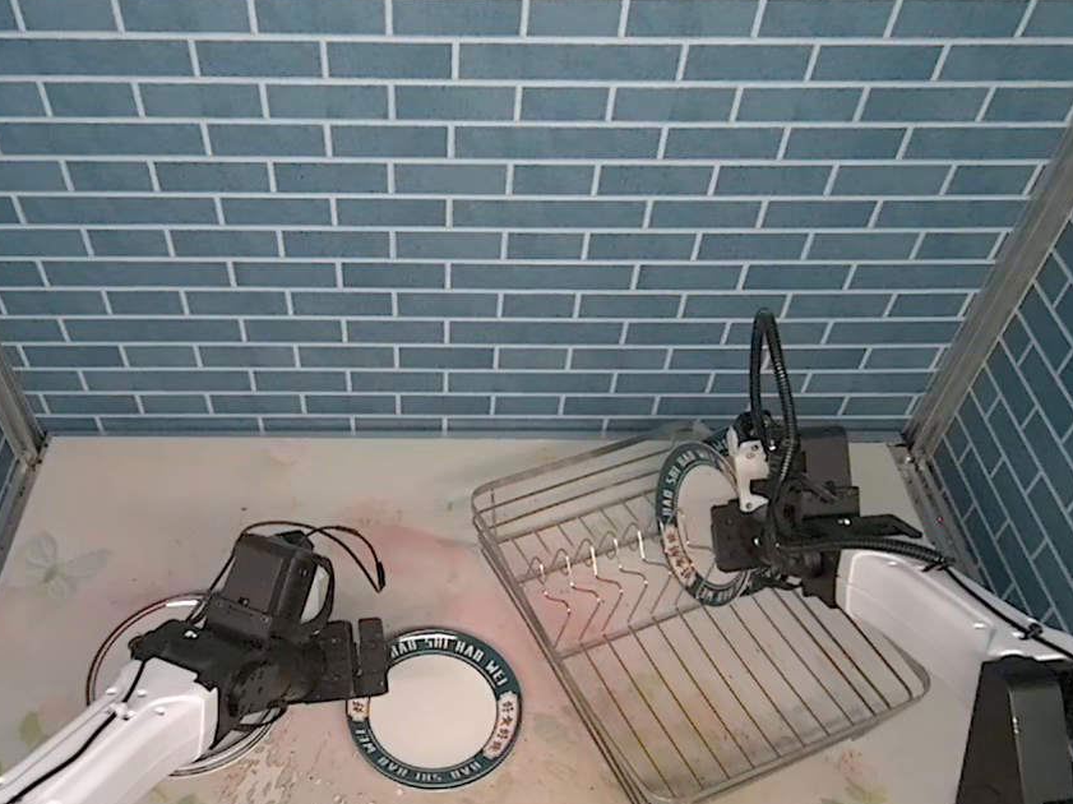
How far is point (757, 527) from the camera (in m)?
0.841
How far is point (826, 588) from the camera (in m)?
0.704
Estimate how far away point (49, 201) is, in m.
1.006
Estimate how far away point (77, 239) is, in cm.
104.4
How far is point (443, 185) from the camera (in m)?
0.989
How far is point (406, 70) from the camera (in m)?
0.899
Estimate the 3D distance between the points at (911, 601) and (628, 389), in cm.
64.7
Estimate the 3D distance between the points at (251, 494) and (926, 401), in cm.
88.0
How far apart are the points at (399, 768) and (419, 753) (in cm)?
2.5
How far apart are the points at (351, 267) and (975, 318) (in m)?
0.740
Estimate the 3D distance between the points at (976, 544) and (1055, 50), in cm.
55.9
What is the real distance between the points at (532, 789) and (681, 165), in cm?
65.6
